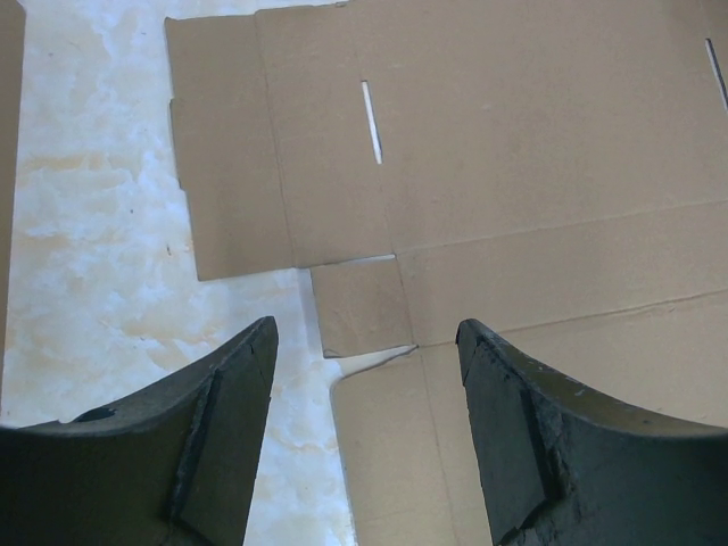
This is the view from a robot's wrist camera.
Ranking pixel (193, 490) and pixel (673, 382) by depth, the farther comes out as pixel (673, 382).
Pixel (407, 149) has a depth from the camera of 0.29 m.
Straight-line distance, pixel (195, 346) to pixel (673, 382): 0.30 m.
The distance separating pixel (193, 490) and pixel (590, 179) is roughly 0.30 m.
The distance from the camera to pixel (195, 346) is 0.27 m.
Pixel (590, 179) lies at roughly 0.30 m from the camera.
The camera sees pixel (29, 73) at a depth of 0.28 m.
